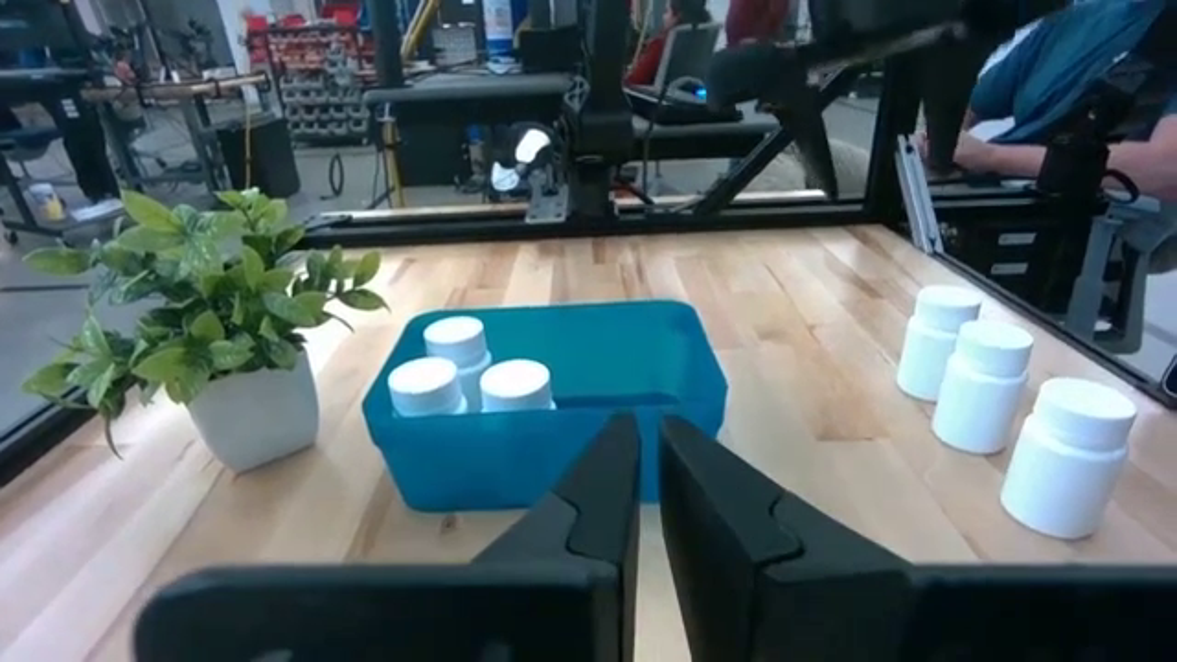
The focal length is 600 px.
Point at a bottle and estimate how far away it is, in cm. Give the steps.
Position in the image: (1069, 460)
Opposite edges: (1044, 531), (1094, 383)
Size in the image = sqrt((1094 - 1044)^2 + (531 - 383)^2) = 156 px
True size: about 7.8 cm
Depth = focal length * true size / size in the image = 600 * 7.8 / 156 = 30.0 cm
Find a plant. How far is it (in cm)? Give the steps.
Position in the image: (206, 263)
Opposite edges: (137, 193), (227, 374)
Size in the image = sqrt((227 - 137)^2 + (374 - 193)^2) = 202 px
True size: about 10.1 cm
Depth = focal length * true size / size in the image = 600 * 10.1 / 202 = 30.0 cm
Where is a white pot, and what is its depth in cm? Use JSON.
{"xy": [254, 407], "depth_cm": 34.3}
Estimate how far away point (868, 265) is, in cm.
65.6
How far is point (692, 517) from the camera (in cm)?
7.8
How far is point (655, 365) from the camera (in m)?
0.426
